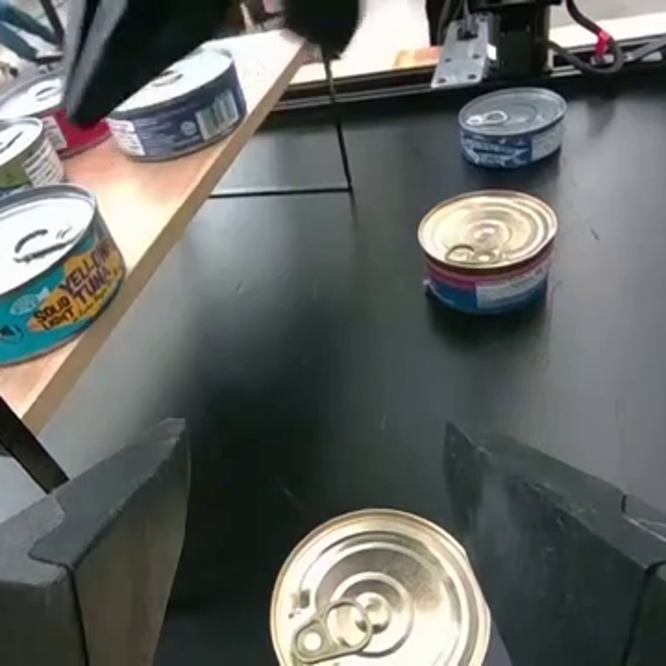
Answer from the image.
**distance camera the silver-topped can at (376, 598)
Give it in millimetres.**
239 mm

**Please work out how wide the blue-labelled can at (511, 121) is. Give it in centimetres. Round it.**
8 cm

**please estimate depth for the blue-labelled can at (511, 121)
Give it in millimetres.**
505 mm

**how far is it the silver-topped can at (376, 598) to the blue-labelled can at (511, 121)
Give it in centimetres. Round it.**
43 cm

